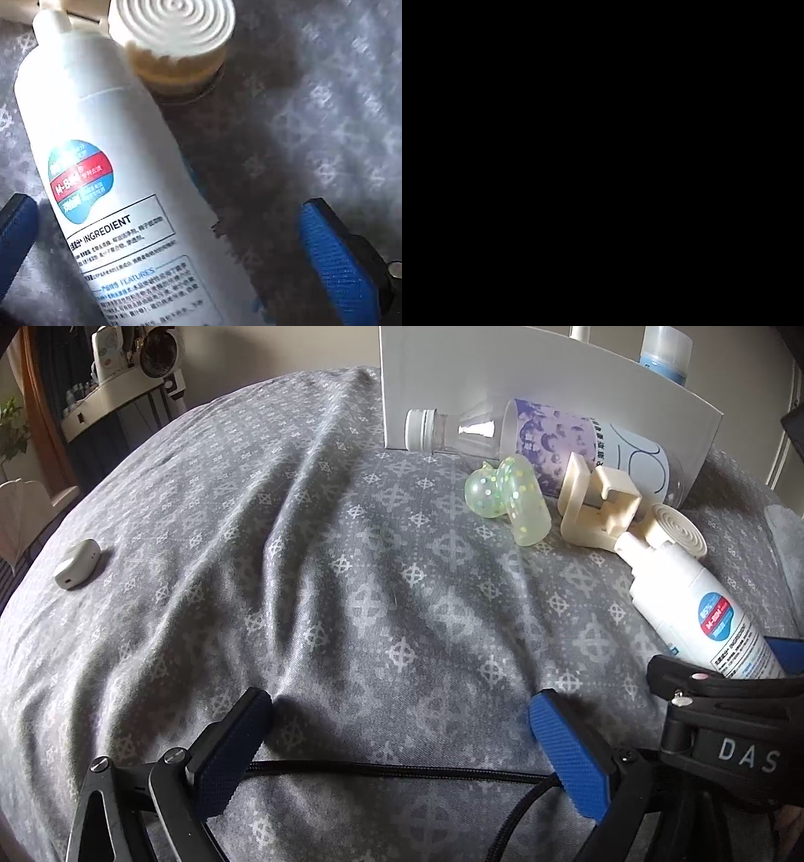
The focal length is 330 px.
[INFO] camera depth of the white spray bottle at (122, 204) (m): 0.07
[INFO] camera depth of the ribbed round disc at (173, 12) (m): 0.09
[INFO] camera depth of the surface at (53, 297) (m): 0.10
[INFO] camera depth of the surface at (105, 277) (m): 0.07
[INFO] camera depth of the surface at (312, 19) (m): 0.15
[INFO] camera depth of the surface at (255, 130) (m): 0.12
[INFO] the surface at (294, 114) camera depth (m): 0.13
